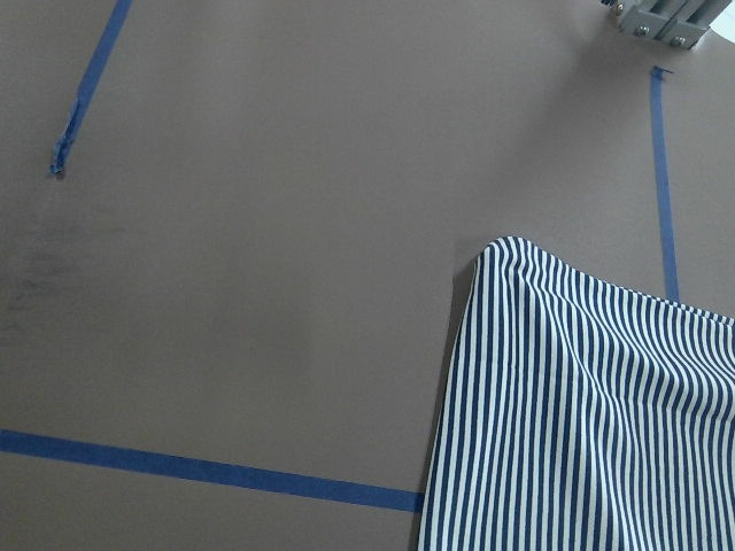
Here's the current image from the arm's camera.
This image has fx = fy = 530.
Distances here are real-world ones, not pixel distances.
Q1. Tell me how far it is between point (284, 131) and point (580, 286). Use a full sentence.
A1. Point (284, 131) and point (580, 286) are 21.7 cm apart.

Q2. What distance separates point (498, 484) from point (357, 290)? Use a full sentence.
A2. A straight line from point (498, 484) to point (357, 290) would be 13.3 cm long.

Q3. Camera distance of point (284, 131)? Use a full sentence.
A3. The camera sees point (284, 131) at a depth of 34.8 cm.

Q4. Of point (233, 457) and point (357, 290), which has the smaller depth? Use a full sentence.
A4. From the camera's viewpoint, the closer of point (233, 457) and point (357, 290) is point (233, 457).

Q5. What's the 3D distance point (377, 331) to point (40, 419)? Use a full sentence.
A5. The distance separating point (377, 331) and point (40, 419) is roughly 17.8 cm.

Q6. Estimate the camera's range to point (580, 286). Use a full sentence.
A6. Point (580, 286) sits 34.5 cm from the camera.

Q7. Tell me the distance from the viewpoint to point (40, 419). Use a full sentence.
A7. Point (40, 419) appears at a camera distance of 26.3 cm.

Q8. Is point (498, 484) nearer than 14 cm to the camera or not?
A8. no

